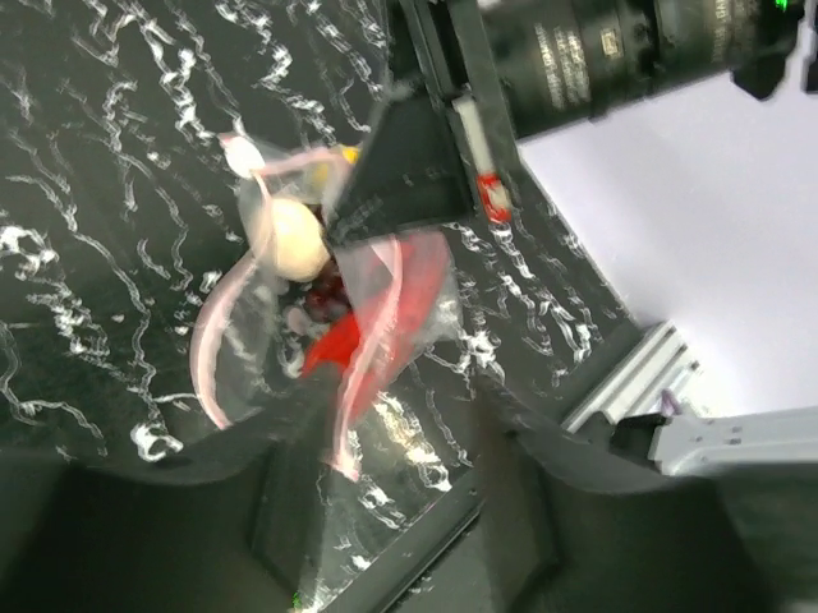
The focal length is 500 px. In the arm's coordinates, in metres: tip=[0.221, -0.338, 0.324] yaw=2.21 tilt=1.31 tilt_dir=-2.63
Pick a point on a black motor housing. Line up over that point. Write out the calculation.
Black motor housing: pixel (601, 51)
Going straight down, the gripper lands at: (235, 470)
Error right in the picture ≈ 0.054 m
Error up in the picture ≈ 0.118 m
Picture right, in the arm's axes = (cos(yaw), sin(yaw)) = (cos(2.21), sin(2.21)) = (-0.597, 0.803)
Picture up, in the arm's axes = (-sin(yaw), cos(yaw)) = (-0.803, -0.597)
Move = error right × picture right + error up × picture up = 0.054 × (-0.597, 0.803) + 0.118 × (-0.803, -0.597) = (-0.127, -0.027) m
Goal = tip + move = (0.221, -0.338) + (-0.127, -0.027) = (0.094, -0.365) m
Distance to move = √((-0.127)² + (-0.027)²) = 0.130 m
Lined up to begin with (within 0.02 m)? 0.130 ≥ 0.02, so no
